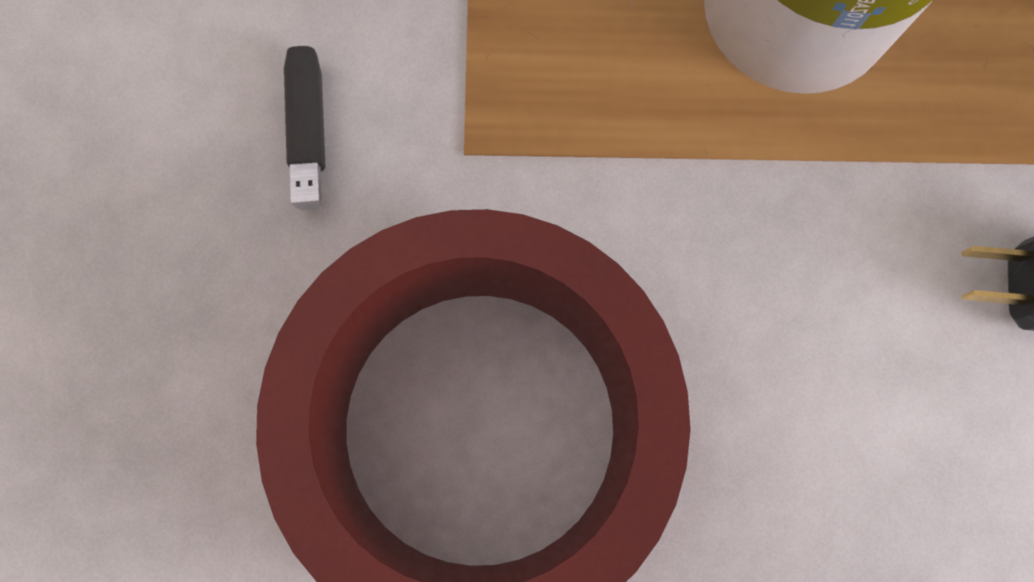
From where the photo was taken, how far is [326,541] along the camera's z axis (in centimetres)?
19.2

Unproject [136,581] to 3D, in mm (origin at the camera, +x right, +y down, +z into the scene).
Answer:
(-104, 80, 235)

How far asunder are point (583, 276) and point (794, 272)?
83mm

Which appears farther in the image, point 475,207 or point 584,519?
point 475,207

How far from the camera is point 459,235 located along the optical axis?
0.206 meters

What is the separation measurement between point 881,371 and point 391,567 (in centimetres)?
15.1

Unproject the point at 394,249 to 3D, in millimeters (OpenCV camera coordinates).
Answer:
(-29, -10, 206)

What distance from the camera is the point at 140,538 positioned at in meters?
0.238

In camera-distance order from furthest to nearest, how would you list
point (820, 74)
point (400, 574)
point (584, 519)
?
point (820, 74), point (584, 519), point (400, 574)

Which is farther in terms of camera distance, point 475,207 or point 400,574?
point 475,207

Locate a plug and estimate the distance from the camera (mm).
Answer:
[304, 125], 250 mm

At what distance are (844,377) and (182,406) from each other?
191mm

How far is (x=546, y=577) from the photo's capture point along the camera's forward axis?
0.191 meters

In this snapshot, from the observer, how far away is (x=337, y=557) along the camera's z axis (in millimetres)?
191

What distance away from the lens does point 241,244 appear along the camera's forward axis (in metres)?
0.255

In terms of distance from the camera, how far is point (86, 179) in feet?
0.846

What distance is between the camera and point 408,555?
8.69 inches

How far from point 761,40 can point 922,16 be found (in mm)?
65
